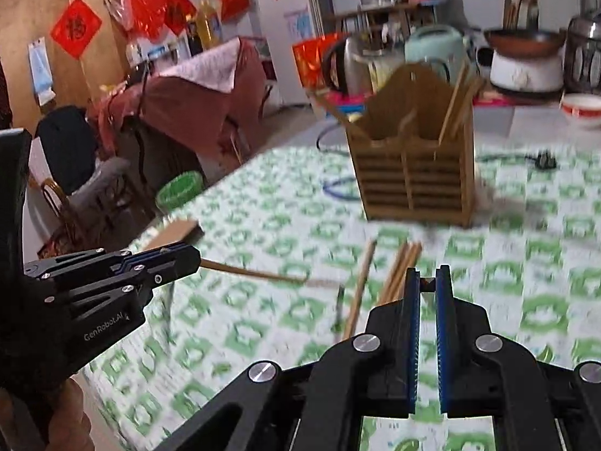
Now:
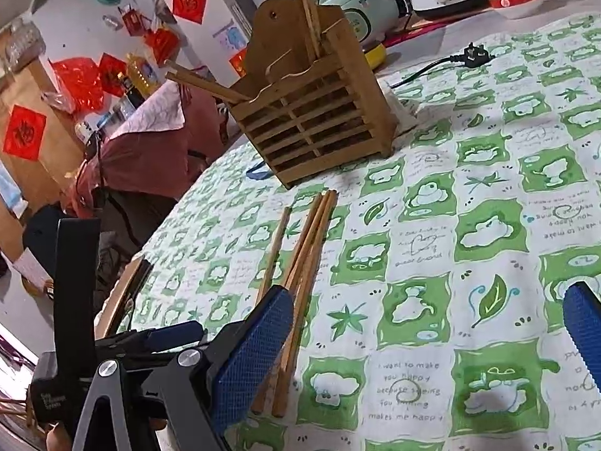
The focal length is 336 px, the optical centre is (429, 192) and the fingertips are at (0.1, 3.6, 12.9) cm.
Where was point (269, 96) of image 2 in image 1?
[393, 148]
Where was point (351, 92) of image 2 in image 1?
[462, 174]
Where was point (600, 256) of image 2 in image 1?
out of view
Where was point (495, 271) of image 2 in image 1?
[546, 341]
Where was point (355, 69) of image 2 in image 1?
[468, 156]
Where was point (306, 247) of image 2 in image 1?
[396, 283]
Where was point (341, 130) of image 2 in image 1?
[439, 197]
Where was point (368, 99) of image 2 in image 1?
[468, 181]
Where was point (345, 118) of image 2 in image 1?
[447, 190]
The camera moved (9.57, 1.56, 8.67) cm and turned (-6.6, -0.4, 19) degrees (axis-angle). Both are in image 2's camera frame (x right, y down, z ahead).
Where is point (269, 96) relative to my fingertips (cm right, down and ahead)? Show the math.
Match in image 1: (393, 148)
Lens distortion: too large to triangulate
Estimated depth ≈ 29.3 cm
Right of the camera ≈ -15.6 cm
Down from the camera ≈ -9.4 cm
From the fingertips = (right, down, depth) − fingertips = (-15.6, -9.4, 29.3) − (0.1, 3.6, 12.9) = (-15.7, -13.0, 16.4) cm
Between the fingers? no
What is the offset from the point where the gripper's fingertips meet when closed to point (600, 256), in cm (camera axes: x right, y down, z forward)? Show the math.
Match in image 1: out of view, so can't triangulate
Estimated depth ≈ 15.4 cm
Right of the camera ≈ 8.8 cm
Down from the camera ≈ 3.3 cm
From the fingertips = (right, down, depth) − fingertips = (8.8, 3.3, 15.4) − (0.1, 3.6, 12.9) = (8.7, -0.3, 2.5) cm
Between the fingers? no
